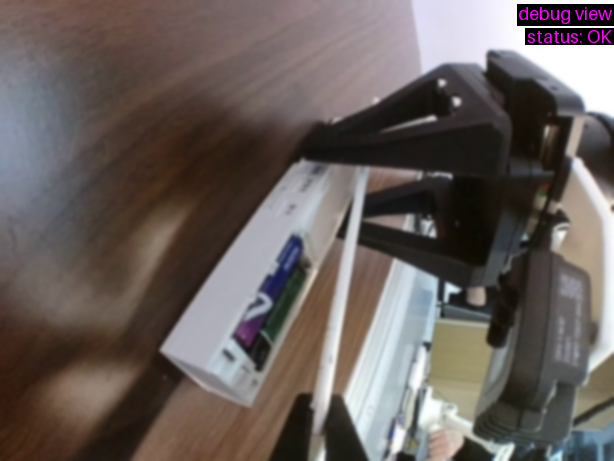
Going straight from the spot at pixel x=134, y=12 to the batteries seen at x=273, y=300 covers 98 mm.
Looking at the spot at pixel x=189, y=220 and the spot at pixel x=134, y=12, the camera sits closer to the spot at pixel x=134, y=12.
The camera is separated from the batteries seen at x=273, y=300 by 102 mm.
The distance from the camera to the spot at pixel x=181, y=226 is 94 mm.
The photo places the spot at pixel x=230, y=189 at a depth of 113 mm.
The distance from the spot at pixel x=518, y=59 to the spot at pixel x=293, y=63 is 105 mm.
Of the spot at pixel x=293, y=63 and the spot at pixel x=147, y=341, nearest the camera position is the spot at pixel x=147, y=341.
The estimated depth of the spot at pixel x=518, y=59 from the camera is 102 mm.
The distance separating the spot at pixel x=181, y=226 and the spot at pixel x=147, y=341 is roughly 37 mm.
